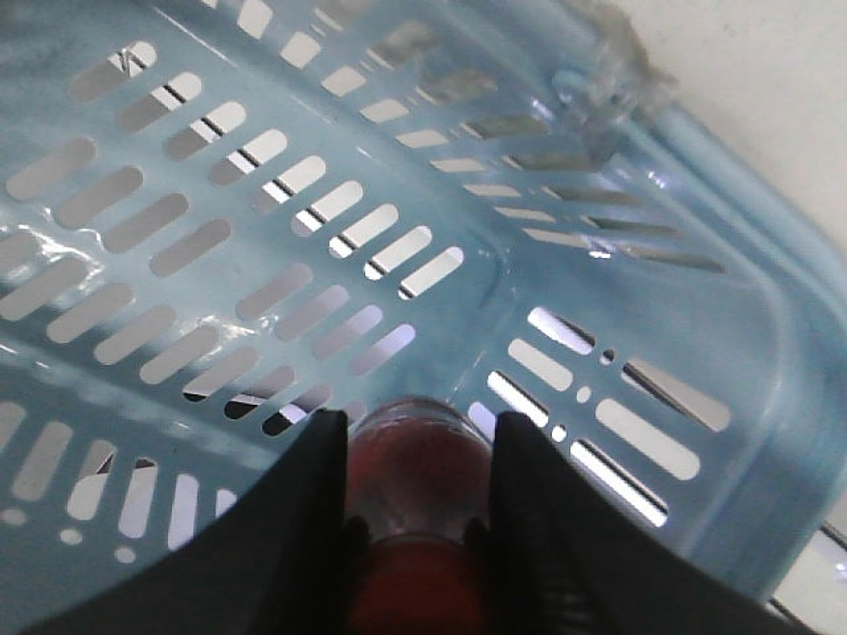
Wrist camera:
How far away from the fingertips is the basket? approx. 17.4 centimeters
